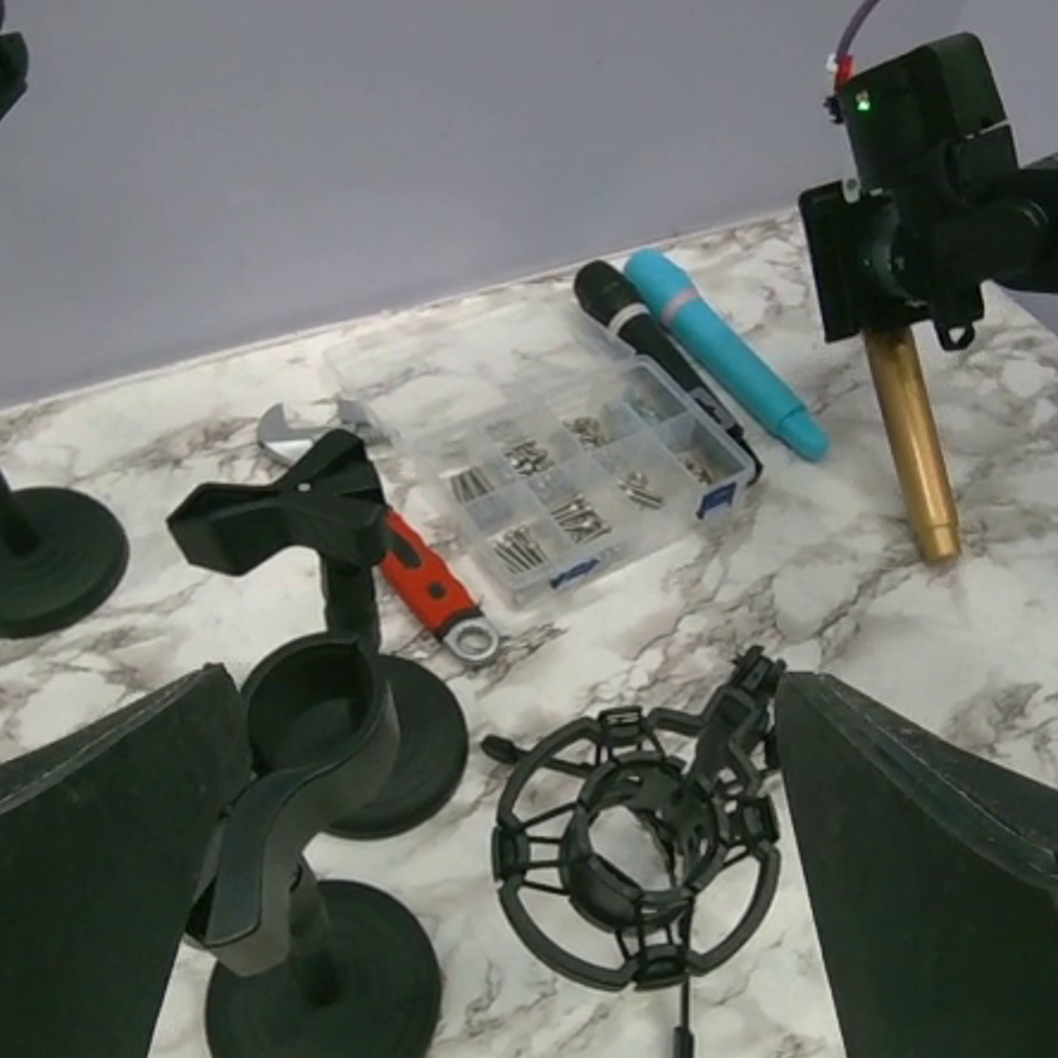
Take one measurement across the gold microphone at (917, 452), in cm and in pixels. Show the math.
Real size ≈ 15.8 cm
Edges: (887, 332), (944, 560)
Apparent size = sqrt((944 - 887)^2 + (560 - 332)^2) = 235 px
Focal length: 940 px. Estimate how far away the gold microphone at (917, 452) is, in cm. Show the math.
Depth = focal length * real size / apparent size = 940 * 15.8 / 235 = 63.2 cm
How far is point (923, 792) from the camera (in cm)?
9.4
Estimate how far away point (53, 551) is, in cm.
56.6
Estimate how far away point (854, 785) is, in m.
0.113
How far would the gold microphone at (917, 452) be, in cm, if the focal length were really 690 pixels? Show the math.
Depth = focal length * real size / apparent size = 690 * 15.8 / 235 = 46.4 cm
